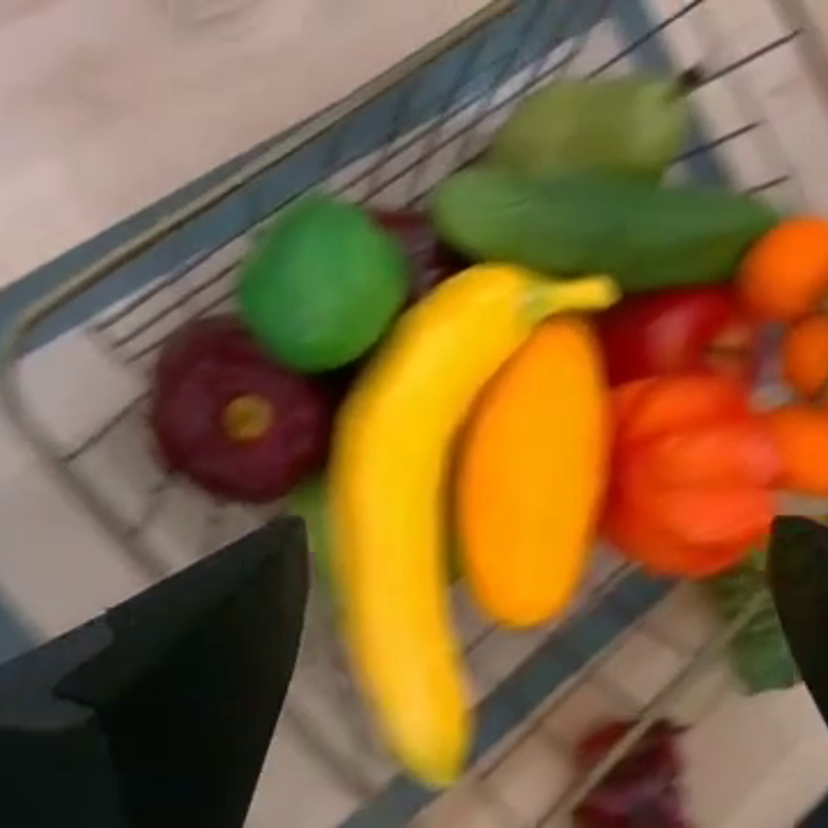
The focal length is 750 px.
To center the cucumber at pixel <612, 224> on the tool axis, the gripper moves 4.1 centimeters to the right and 3.1 centimeters up.
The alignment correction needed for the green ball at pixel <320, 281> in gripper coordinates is 5.1 centimeters to the left and 2.2 centimeters up.
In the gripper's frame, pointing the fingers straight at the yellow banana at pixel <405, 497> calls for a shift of 3.0 centimeters to the left and 4.7 centimeters down.
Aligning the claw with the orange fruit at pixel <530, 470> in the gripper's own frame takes 1.0 centimeters to the right and 4.3 centimeters down.
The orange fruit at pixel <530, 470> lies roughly 13.4 centimeters from the fingertips.
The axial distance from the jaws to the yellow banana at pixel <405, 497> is 11.6 centimeters.
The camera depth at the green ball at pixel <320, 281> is 20.4 centimeters.
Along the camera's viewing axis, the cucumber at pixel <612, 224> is 26.5 centimeters out.
